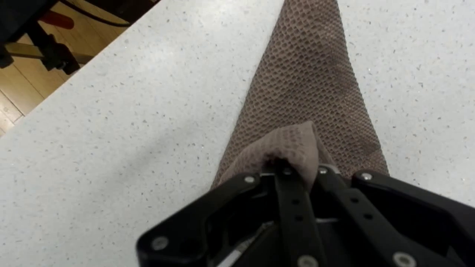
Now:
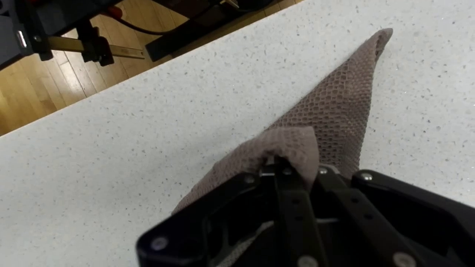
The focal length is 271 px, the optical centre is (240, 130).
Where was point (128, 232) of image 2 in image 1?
[151, 220]
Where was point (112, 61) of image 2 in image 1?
[77, 67]
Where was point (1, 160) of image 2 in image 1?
out of view
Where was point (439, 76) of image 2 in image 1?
out of view
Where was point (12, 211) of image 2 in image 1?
[8, 245]
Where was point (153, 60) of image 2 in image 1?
hidden
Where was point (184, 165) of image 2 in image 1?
[192, 122]
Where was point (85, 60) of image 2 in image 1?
[48, 68]
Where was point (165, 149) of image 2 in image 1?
[167, 112]
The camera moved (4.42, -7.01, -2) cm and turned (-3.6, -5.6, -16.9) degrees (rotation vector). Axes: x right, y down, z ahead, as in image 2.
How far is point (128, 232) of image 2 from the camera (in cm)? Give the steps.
In image 1: (151, 220)
Lens distortion: small
With the camera's turn undone = (151, 220) rotated by (3.6, 5.6, 16.9) degrees = (162, 175)
Parallax in y = 175 - 232 = -57 px
Pixels from centre = 175 - 130 = 45 px
Depth = (focal length · move down - pixels from centre · move ahead) / parallax = (271 · (-7.01) - 45 · (-2)) / (-57) = (-1899.71 - (-90)) / (-57) = -1809.71 / (-57) = 31.7 cm
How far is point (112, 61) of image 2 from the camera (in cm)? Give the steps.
In image 1: (77, 67)
Lens distortion: small
With the camera's turn undone = (77, 67) rotated by (3.6, 5.6, 16.9) degrees = (134, 12)
Parallax in y = 12 - 61 = -49 px
Pixels from centre = 12 - 130 = -118 px
Depth = (focal length · move down - pixels from centre · move ahead) / parallax = (271 · (-7.01) - (-118) · (-2)) / (-49) = (-1899.71 - 236) / (-49) = -2135.71 / (-49) = 43.6 cm
